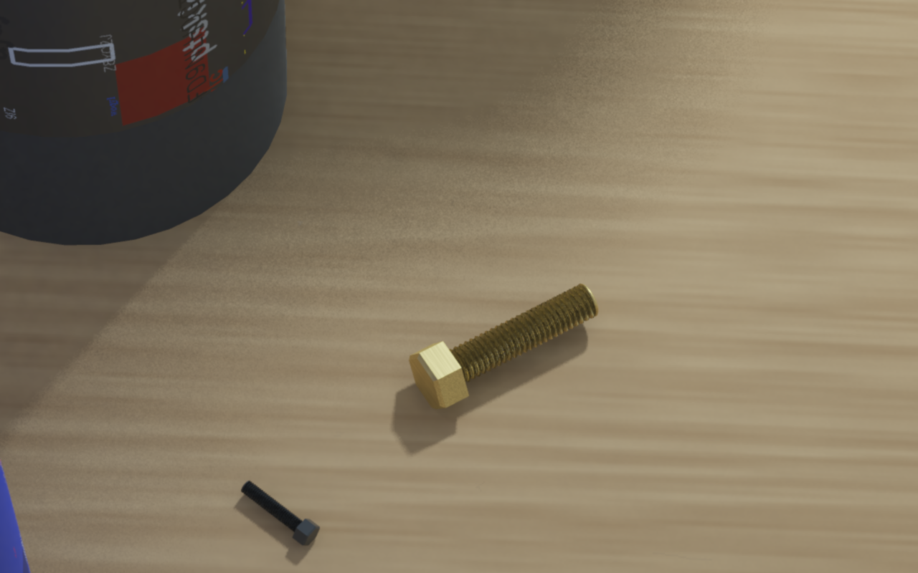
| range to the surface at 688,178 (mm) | 517 |
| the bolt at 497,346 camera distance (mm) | 481 |
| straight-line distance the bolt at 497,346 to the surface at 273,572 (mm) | 66 |
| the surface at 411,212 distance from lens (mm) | 509 |
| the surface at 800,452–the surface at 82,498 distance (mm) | 148 |
